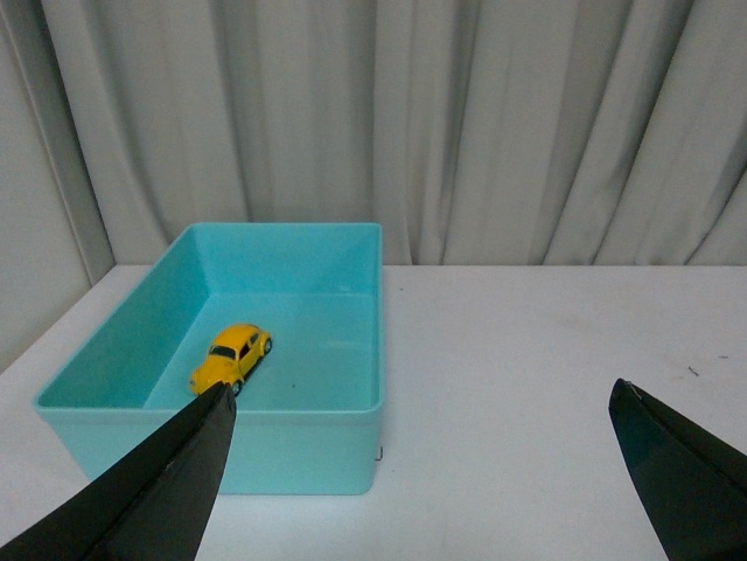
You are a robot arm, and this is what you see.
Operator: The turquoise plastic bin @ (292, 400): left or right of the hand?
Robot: I'd say left.
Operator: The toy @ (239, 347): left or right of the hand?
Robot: I'd say left.
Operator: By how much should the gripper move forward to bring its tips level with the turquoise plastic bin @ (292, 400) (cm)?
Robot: Still 26 cm.
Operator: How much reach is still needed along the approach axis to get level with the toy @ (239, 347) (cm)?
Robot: Around 28 cm to go.
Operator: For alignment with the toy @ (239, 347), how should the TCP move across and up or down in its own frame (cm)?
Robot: To center the toy @ (239, 347) on the tool axis, the gripper moves 14 cm left and 21 cm down.
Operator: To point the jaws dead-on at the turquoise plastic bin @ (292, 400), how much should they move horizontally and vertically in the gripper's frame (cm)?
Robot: It's 9 cm left and 25 cm down in the gripper's frame.
